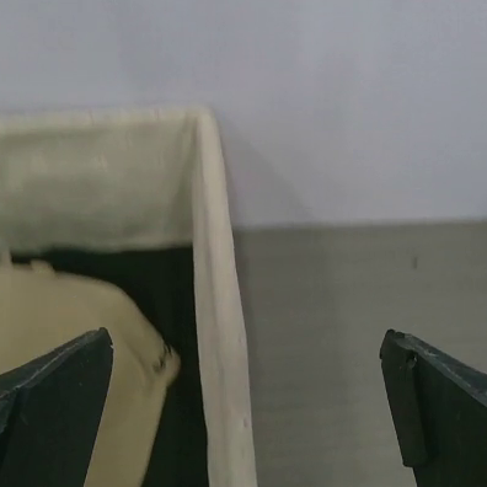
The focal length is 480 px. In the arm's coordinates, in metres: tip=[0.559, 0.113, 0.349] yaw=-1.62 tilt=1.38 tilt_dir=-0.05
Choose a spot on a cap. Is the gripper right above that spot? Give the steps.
Cap: pixel (33, 325)
Going straight down, the gripper lands at: (247, 436)
Gap right in the picture ≈ -0.155 m
Gap up in the picture ≈ 0.087 m
Picture right, in the arm's axes = (cos(yaw), sin(yaw)) = (cos(-1.62), sin(-1.62)) = (-0.049, -0.999)
Picture up, in the arm's axes = (-sin(yaw), cos(yaw)) = (0.999, -0.049)
Move = gap right × picture right + gap up × picture up = -0.155 × (-0.049, -0.999) + 0.087 × (0.999, -0.049) = (0.095, 0.151) m
Target = tip + move = (0.559, 0.113) + (0.095, 0.151) = (0.654, 0.264) m
Distance to move = √(0.095² + 0.151²) = 0.178 m
Lined up (within 0.02 m)? 0.178 ≥ 0.02, so no
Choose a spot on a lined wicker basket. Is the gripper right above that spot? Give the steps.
Lined wicker basket: pixel (224, 362)
Going straight down, the gripper lands at: (247, 436)
Gap right in the picture ≈ -0.014 m
Gap up in the picture ≈ 0.041 m
Picture right, in the arm's axes = (cos(yaw), sin(yaw)) = (cos(-1.62), sin(-1.62)) = (-0.049, -0.999)
Picture up, in the arm's axes = (-sin(yaw), cos(yaw)) = (0.999, -0.049)
Move = gap right × picture right + gap up × picture up = -0.014 × (-0.049, -0.999) + 0.041 × (0.999, -0.049) = (0.042, 0.012) m
Target = tip + move = (0.559, 0.113) + (0.042, 0.012) = (0.601, 0.125) m
Distance to move = √(0.042² + 0.012²) = 0.044 m
Lined up (within 0.02 m)? 0.044 ≥ 0.02, so no
